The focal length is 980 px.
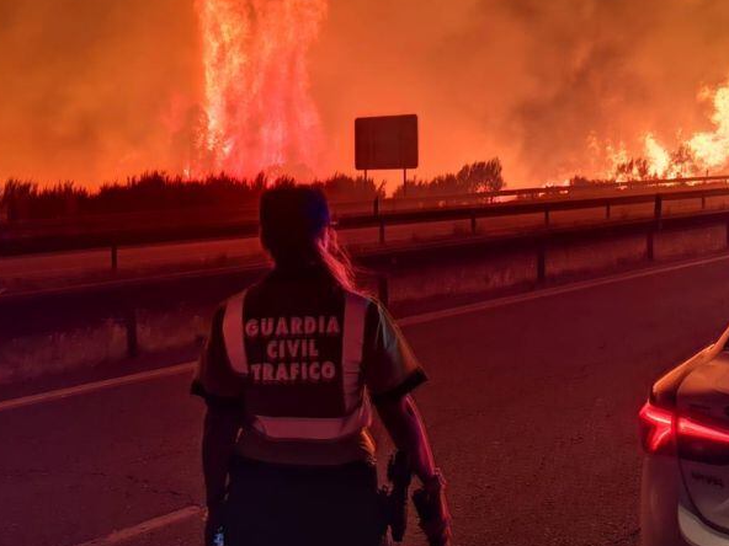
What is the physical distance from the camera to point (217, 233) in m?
24.8

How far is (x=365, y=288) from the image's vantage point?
1274 centimetres

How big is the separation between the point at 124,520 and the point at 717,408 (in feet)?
11.6

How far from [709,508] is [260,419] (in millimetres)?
1333

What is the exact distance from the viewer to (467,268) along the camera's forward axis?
14.8 metres

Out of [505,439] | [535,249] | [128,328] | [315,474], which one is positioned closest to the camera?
[315,474]

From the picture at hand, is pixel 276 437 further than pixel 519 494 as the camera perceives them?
No

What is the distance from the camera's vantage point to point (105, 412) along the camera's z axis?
7876 mm

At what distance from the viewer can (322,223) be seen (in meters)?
2.74

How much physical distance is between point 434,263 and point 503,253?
1.76m

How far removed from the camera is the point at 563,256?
16.9 m

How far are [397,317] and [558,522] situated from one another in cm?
733

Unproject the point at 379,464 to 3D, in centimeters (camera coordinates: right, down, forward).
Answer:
(11, 124, 641)

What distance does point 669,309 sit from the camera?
1245 cm

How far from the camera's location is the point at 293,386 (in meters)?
2.59

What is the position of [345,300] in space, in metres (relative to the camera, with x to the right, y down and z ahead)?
(-0.05, 0.07, 2.59)

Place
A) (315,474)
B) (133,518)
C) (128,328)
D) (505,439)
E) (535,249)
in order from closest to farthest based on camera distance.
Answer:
(315,474) < (133,518) < (505,439) < (128,328) < (535,249)

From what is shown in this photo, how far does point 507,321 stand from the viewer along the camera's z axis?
11865 mm

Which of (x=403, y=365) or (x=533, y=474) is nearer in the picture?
(x=403, y=365)

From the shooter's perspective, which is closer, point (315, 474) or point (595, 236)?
point (315, 474)

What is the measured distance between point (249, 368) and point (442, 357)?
7.21m

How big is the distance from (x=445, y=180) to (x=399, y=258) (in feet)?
130

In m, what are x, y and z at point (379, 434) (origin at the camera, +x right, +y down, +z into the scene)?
(0.11, 1.13, 6.90)
